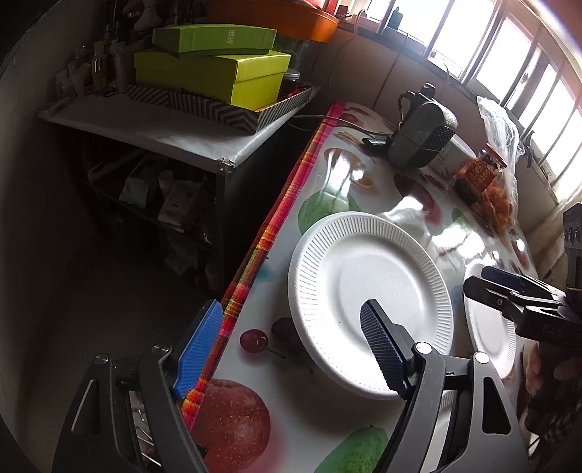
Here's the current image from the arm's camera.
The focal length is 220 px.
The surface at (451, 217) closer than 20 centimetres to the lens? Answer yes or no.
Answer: no
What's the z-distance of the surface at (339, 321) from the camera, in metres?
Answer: 0.160 metres
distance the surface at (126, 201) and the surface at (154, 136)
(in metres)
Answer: 0.315 metres
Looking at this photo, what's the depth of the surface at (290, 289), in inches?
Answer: 6.0 inches
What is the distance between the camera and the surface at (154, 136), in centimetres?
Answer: 24.3 centimetres
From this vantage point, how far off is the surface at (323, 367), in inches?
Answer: 5.0 inches
